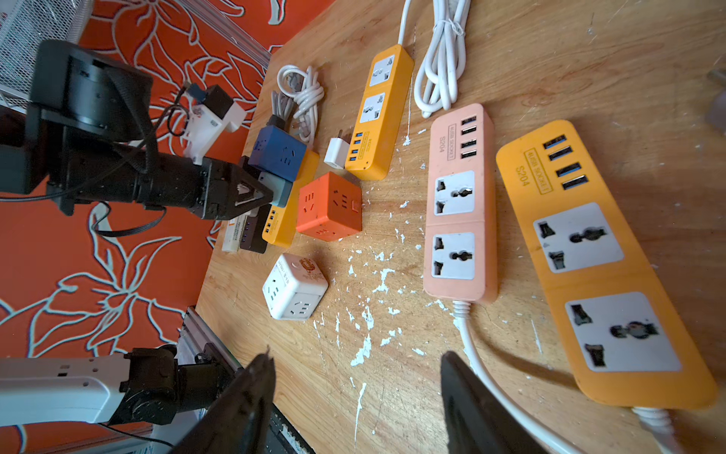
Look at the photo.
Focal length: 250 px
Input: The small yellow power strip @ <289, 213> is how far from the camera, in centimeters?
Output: Around 41 cm.
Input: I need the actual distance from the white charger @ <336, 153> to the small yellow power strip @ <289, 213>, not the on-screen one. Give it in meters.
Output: Around 0.12 m.
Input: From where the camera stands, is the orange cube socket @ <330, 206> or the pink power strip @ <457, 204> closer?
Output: The pink power strip.
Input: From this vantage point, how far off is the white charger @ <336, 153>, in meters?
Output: Around 0.36 m.
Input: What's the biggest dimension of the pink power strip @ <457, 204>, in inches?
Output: Around 6 in.
